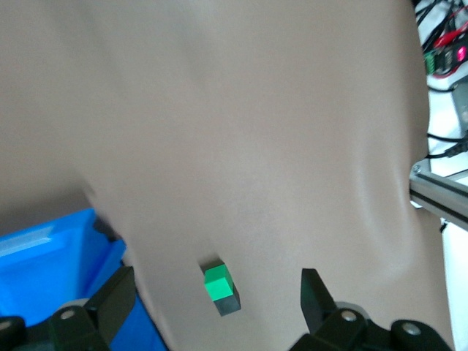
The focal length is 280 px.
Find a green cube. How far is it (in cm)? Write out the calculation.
Position in the image: (218, 279)
Endpoints: (213, 267), (223, 297)
Apparent size = sqrt((223 - 213)**2 + (297 - 267)**2) = 32 px
True size ~ 4.8 cm
Distance = focal length * true size / apparent size = 280 * 4.8 / 32 = 42.0 cm
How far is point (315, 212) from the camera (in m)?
0.446
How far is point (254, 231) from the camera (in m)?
0.450
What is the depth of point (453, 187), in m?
0.383
